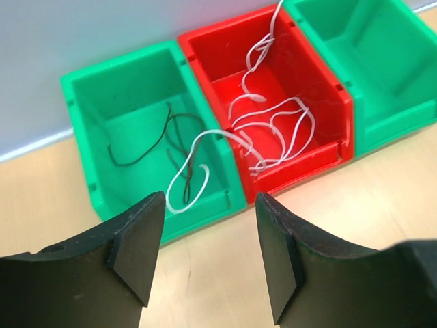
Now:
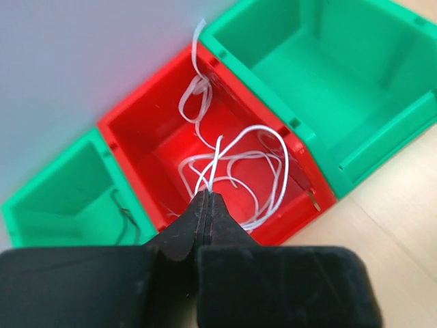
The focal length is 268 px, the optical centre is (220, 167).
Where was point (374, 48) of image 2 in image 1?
[401, 61]
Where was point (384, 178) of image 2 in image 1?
[382, 158]
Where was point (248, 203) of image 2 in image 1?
[275, 149]
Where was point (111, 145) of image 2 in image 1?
[189, 57]
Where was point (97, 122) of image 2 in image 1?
[177, 36]
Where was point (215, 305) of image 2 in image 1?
on the gripper
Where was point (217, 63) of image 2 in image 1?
[294, 26]
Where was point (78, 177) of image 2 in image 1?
[136, 81]
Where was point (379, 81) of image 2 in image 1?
[393, 89]
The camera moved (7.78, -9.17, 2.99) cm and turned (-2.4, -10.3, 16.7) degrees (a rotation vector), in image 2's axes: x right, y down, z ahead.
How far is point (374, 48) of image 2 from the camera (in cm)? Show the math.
In image 1: (401, 61)
Lens distortion: small
Without the rotation = (401, 61) rotated by (2.4, 10.3, -16.7) degrees = (437, -33)
Parallax in y = -33 - 48 = -81 px
Pixels from centre = -33 - 167 = -200 px
Depth = (focal length * move down - pixels from centre * move ahead) / parallax = (268 * (-9.17) - (-200) * 2.99) / (-81) = (-2457.56 - (-598)) / (-81) = -1859.56 / (-81) = 23.0 cm
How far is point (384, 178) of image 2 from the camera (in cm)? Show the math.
In image 1: (382, 158)
Lens distortion: small
Without the rotation = (382, 158) rotated by (2.4, 10.3, -16.7) degrees = (444, 84)
Parallax in y = 84 - 178 = -94 px
Pixels from centre = 84 - 167 = -83 px
Depth = (focal length * move down - pixels from centre * move ahead) / parallax = (268 * (-9.17) - (-83) * 2.99) / (-94) = (-2457.56 - (-248.17)) / (-94) = -2209.39 / (-94) = 23.5 cm
